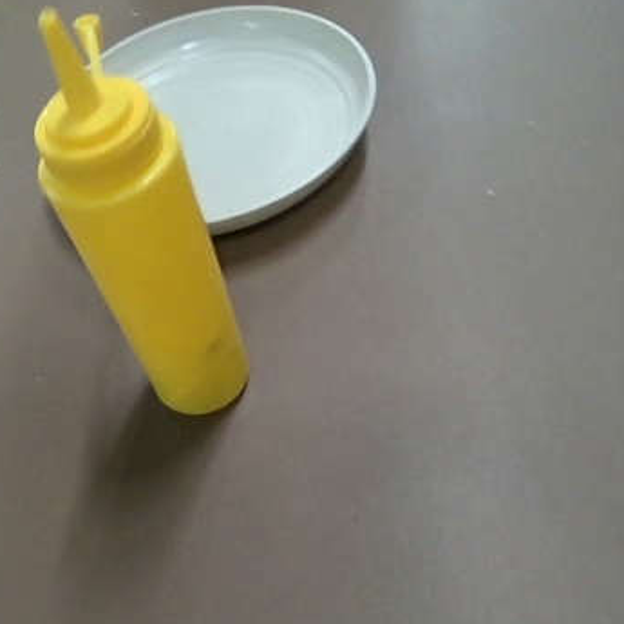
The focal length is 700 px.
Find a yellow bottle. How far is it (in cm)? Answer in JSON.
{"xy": [114, 170], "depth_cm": 20.7}
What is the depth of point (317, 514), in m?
0.285
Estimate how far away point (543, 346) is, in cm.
30.7
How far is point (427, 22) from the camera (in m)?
0.447
